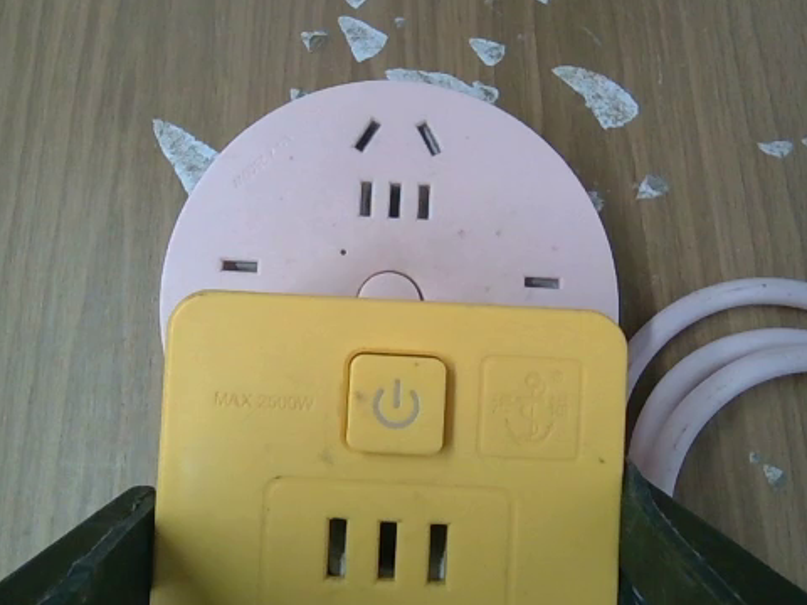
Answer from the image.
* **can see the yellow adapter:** Yes
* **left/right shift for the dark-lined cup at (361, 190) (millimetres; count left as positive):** Not found
